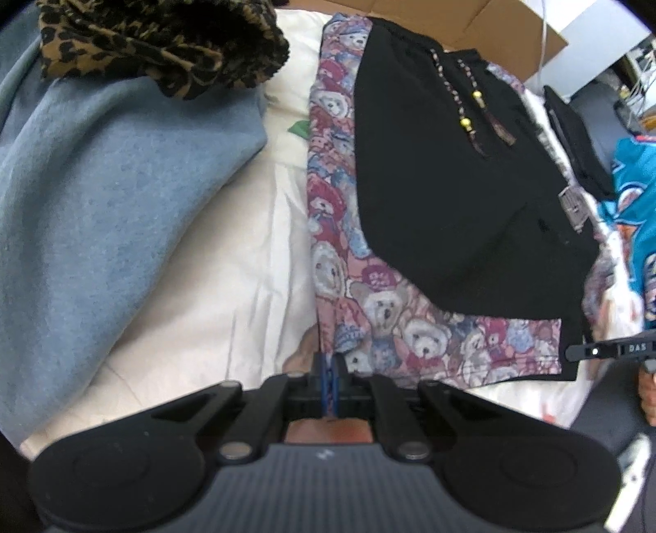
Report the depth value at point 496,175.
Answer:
328 mm
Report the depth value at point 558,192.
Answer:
393 mm
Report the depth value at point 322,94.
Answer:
258 mm
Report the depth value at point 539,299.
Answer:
297 mm
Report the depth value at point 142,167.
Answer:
134 mm
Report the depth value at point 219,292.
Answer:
192 mm
